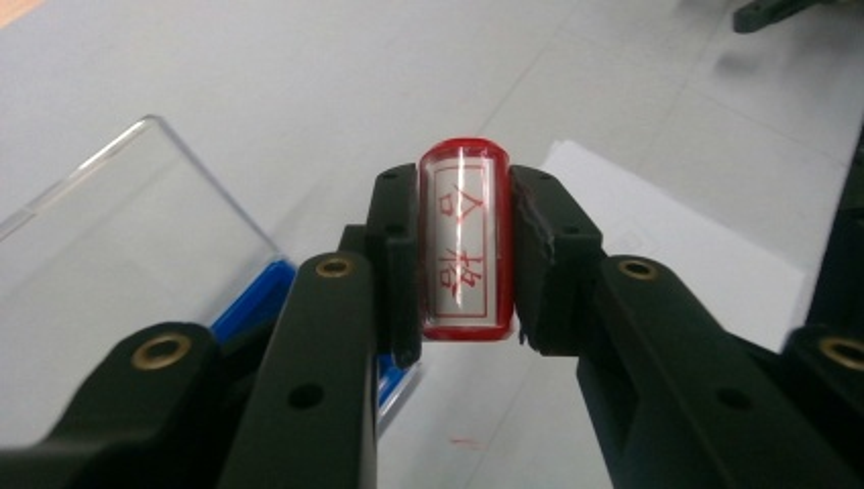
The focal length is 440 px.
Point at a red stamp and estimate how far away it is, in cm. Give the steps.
Location: (465, 245)
Endpoints: (465, 139), (465, 341)
Span in the image = 341 - 139 = 202 px
True span ≈ 4.8 cm
Distance from the camera = focal length × true span / span in the image = 440 × 4.8 / 202 = 10.5 cm
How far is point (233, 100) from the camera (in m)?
0.269
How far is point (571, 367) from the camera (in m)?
0.212
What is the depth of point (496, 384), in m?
0.208
